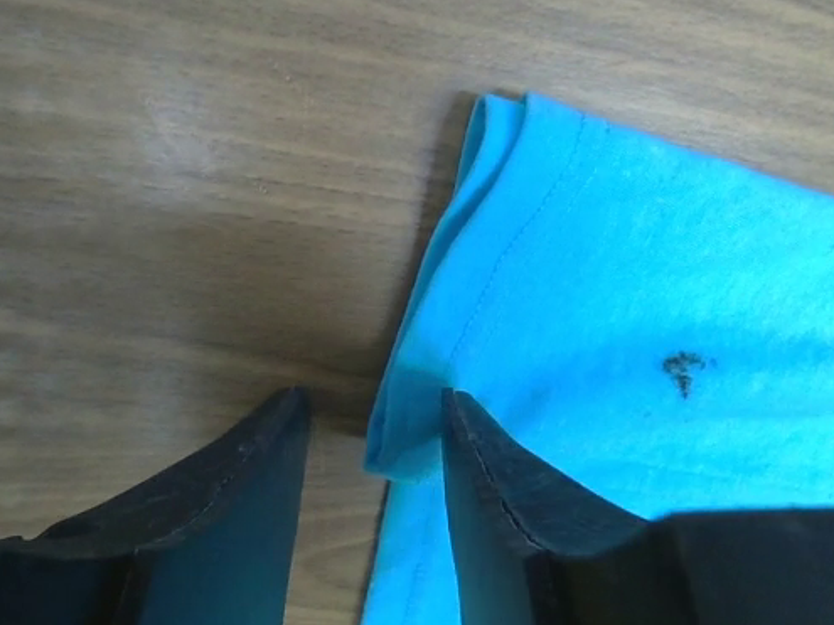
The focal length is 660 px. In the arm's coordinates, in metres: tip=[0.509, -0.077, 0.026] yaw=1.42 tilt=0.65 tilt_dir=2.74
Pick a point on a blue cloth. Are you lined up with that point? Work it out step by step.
Blue cloth: pixel (700, 332)
Spot straight below the gripper: (372, 400)
Offset right in the image: about 0.079 m
Offset up in the image: about 0.012 m
Image right, in the arm's axes = (cos(yaw), sin(yaw)) = (cos(1.42), sin(1.42)) = (0.150, 0.989)
Image up, in the arm's axes = (-sin(yaw), cos(yaw)) = (-0.989, 0.150)
Move = offset right * image right + offset up * image up = 0.079 * (0.150, 0.989) + 0.012 * (-0.989, 0.150) = (0.000, 0.080) m
New position = tip + move = (0.509, -0.077) + (0.000, 0.080) = (0.509, 0.003) m
Distance to move = sqrt(0.000^2 + 0.080^2) = 0.080 m
Lined up (within 0.02 m)? 0.080 >= 0.02, so no
